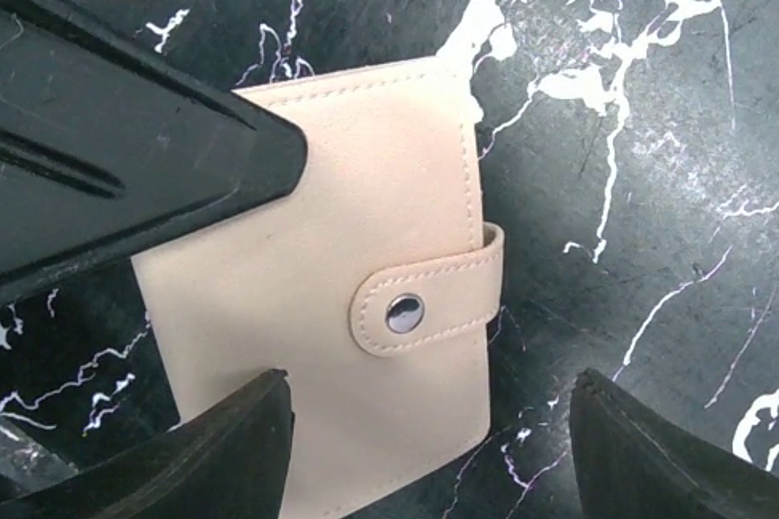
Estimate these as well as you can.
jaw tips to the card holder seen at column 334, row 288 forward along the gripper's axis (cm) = 1.7
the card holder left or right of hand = left
